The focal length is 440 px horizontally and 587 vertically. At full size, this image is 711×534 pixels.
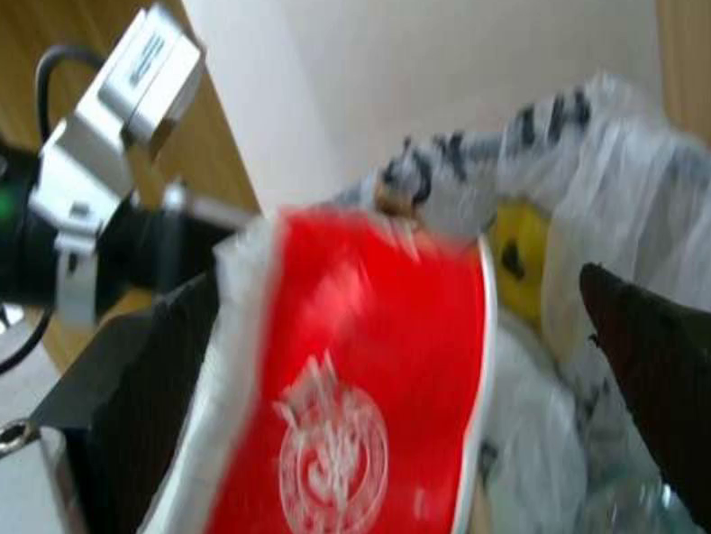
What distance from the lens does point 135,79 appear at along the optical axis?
6.61 inches

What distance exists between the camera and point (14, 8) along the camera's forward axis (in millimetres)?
484

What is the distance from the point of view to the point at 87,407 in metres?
0.073

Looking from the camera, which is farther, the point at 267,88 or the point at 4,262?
the point at 267,88

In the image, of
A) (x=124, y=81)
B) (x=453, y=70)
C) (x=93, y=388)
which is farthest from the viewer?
(x=453, y=70)

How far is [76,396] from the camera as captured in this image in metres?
0.075

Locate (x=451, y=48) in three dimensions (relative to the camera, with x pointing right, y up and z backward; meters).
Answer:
(0.176, 0.299, -0.799)

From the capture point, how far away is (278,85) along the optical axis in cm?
97.9

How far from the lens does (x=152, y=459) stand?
0.286 ft

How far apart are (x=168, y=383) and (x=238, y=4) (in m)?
0.984

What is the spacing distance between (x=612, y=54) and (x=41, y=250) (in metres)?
0.795

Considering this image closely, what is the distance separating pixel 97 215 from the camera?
174mm

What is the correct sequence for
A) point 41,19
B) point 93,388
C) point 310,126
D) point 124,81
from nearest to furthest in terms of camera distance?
point 93,388, point 124,81, point 41,19, point 310,126

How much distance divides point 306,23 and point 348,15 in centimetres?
9.5

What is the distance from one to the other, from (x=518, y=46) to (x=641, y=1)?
7.17 inches

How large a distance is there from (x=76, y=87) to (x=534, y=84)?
2.245 ft

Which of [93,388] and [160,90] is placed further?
[160,90]

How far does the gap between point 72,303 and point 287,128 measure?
867mm

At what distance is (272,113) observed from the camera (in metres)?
1.012

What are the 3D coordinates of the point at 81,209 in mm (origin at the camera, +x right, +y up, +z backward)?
(-107, 17, -174)

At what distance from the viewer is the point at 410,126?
88.8 centimetres

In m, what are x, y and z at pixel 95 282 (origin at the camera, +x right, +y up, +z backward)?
(-0.105, -0.005, -0.180)

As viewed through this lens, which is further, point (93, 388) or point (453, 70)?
point (453, 70)
